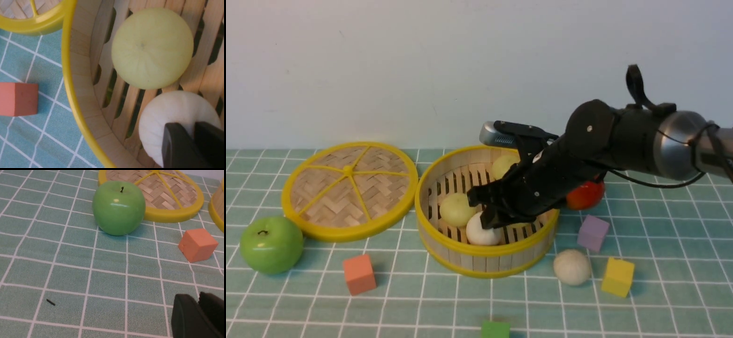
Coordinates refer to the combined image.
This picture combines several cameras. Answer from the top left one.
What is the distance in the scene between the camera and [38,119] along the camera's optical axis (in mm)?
256

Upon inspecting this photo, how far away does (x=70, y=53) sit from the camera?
0.161 metres

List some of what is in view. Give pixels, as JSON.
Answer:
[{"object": "white bun", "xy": [165, 112]}]

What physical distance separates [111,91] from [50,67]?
10.5 cm

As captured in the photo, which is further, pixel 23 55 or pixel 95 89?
pixel 23 55

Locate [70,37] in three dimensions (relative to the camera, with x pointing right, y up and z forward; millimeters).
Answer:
(-32, 36, 161)

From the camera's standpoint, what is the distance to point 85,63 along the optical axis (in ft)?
0.584

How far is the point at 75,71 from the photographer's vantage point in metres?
0.164

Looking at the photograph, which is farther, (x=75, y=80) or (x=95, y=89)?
(x=95, y=89)

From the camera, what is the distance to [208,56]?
15.7cm

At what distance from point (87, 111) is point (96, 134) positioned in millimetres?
19

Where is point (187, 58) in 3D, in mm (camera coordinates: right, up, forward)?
(47, 16, 135)

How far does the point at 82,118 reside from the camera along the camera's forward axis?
15.0cm

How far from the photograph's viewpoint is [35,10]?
233mm

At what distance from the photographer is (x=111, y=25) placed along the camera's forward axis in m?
0.184

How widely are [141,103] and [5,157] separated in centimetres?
21.2

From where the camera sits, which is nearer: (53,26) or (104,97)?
(104,97)

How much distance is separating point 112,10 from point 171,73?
82 mm
